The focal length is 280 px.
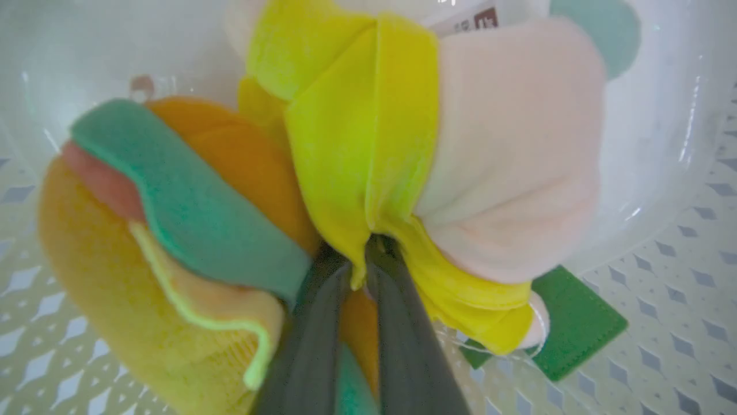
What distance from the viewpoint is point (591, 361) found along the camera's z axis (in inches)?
3.90

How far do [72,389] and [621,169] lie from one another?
9.14 inches

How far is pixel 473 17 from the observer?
0.10 m

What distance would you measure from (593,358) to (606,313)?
1.7 cm

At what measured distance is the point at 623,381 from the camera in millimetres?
91

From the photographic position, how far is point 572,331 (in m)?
0.10

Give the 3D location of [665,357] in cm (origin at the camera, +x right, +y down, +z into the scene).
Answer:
(10.4, 5.4, 8.9)

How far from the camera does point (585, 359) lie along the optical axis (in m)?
0.10

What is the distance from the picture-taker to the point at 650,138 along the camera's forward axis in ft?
0.37

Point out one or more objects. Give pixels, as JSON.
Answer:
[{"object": "burger plush", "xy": [98, 248]}]

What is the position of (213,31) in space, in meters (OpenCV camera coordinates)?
(-0.055, -0.062, 0.099)

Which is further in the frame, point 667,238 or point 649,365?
point 667,238

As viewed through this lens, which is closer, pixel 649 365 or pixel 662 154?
pixel 649 365

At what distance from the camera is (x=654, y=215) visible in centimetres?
11.6

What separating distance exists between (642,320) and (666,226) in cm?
4.3

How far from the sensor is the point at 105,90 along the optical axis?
10.9cm
